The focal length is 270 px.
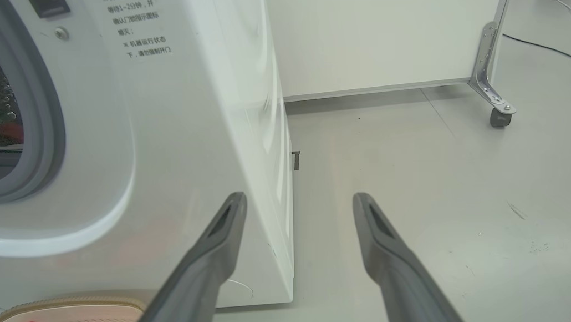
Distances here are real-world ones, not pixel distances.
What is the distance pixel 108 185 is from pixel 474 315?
20.34 inches

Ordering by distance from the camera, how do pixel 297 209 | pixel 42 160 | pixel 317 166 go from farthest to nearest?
1. pixel 317 166
2. pixel 297 209
3. pixel 42 160

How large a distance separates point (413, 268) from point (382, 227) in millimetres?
22

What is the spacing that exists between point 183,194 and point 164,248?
98 millimetres

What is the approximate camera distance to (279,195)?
1.371 ft

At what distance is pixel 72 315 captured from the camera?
343 mm

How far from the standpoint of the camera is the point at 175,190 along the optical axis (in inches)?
9.84

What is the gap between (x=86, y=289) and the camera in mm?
358

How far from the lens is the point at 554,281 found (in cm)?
38.8

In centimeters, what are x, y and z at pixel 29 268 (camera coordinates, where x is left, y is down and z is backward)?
(33.1, 13.7, -32.4)

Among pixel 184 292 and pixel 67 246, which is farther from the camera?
pixel 67 246

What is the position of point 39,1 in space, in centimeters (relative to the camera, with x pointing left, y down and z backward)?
(15.5, -10.0, -17.7)

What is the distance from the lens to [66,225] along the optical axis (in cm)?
30.2

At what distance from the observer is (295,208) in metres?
0.603

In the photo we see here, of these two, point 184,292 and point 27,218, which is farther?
point 27,218

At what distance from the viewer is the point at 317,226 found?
1.821ft

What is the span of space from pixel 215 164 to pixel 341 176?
1.560 ft

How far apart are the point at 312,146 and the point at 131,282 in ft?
1.828

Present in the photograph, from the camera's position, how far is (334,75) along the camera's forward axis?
32.28 inches

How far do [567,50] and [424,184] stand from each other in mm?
999

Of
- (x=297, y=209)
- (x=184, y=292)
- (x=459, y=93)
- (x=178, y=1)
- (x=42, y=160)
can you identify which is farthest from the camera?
(x=459, y=93)

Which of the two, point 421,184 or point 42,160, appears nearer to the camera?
point 42,160

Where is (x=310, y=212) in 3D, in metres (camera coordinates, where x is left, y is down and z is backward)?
(-0.056, 0.113, -0.588)
